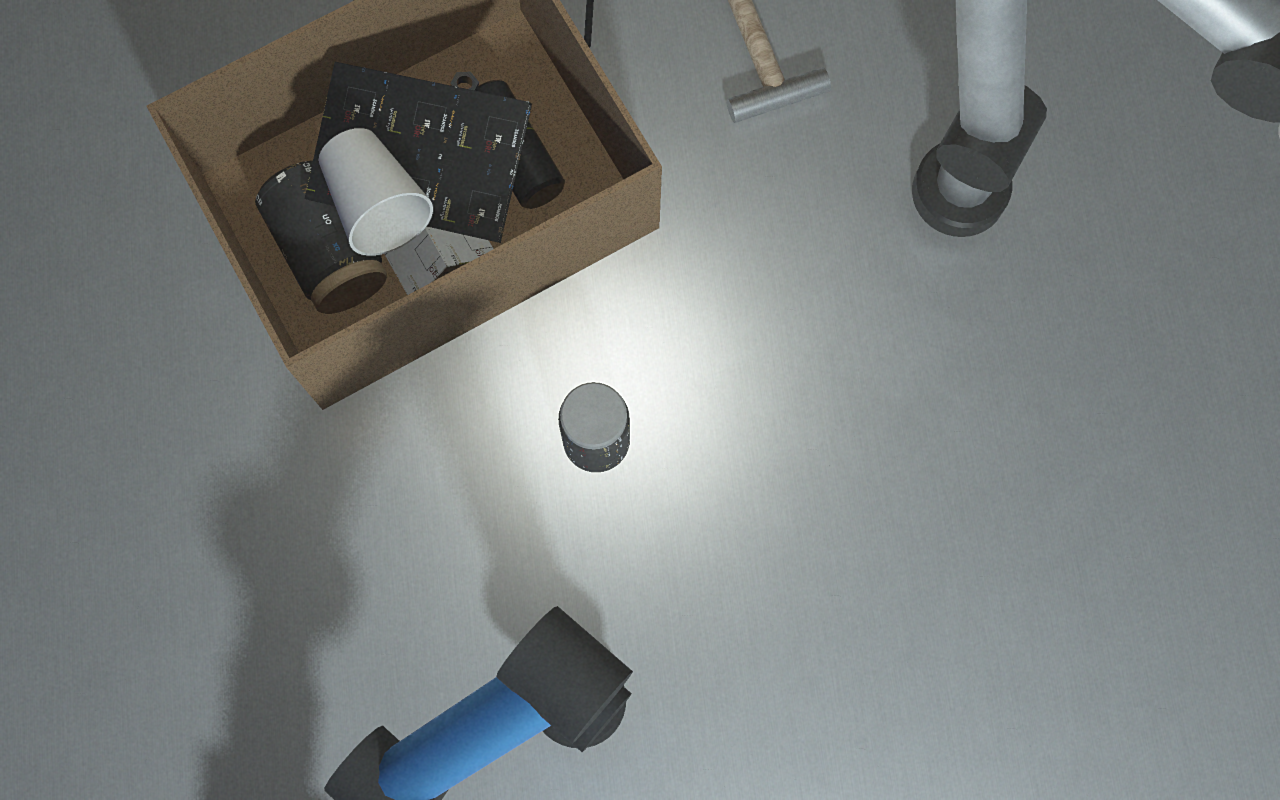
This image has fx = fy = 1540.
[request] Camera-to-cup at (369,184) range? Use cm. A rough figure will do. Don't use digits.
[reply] One hundred forty-four centimetres
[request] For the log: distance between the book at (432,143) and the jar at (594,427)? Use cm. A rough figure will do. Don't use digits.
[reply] Thirty-three centimetres
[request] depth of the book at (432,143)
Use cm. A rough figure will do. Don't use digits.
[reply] One hundred fifty-two centimetres
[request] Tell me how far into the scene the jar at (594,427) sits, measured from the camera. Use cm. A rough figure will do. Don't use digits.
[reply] One hundred forty-six centimetres
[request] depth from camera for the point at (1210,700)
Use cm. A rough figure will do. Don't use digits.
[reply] One hundred fifty-two centimetres
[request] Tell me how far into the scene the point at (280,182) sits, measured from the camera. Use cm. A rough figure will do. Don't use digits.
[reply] One hundred fifty-five centimetres
